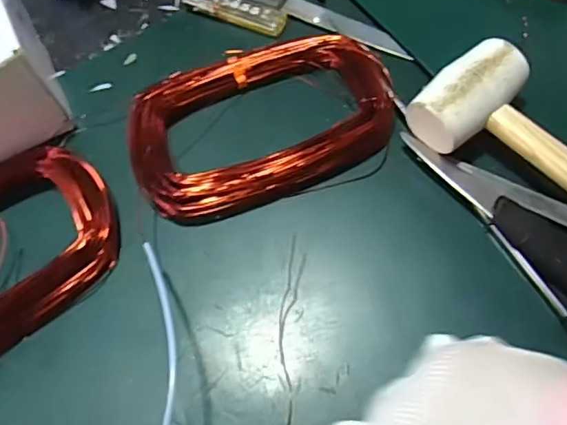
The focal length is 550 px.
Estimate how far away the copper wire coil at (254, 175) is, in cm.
37.6
